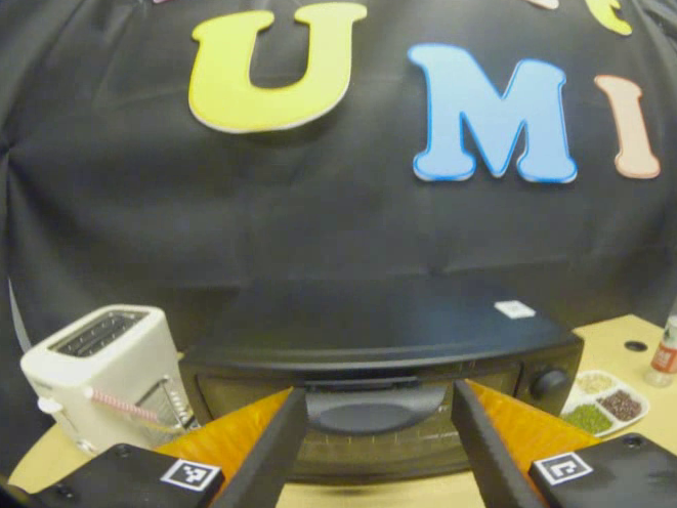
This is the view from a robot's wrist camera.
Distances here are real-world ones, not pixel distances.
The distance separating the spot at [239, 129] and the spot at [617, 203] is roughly 84.4 centimetres.
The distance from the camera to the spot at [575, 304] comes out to 59.6 centimetres.
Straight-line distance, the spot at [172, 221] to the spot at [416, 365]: 53.7 centimetres.
